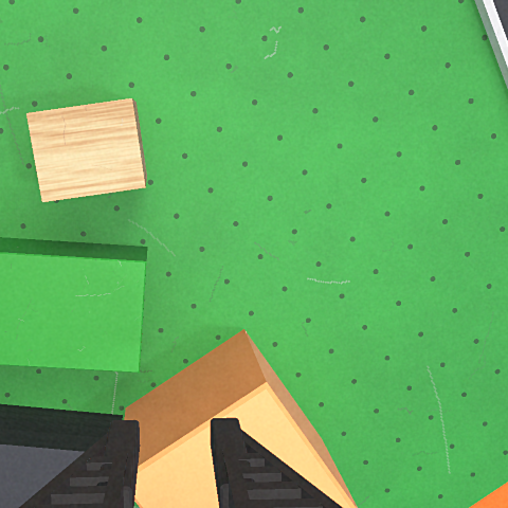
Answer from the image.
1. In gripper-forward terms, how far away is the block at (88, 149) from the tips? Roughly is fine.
Roughly 5 cm
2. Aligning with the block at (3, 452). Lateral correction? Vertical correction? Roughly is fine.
Left: 5 cm and down: 3 cm
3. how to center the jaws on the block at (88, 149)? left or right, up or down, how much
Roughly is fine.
Left: 2 cm and up: 6 cm
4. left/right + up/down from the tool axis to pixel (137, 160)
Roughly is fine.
Left: 1 cm and up: 6 cm
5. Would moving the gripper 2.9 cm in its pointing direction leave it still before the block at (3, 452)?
Yes
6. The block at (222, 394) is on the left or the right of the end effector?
Right
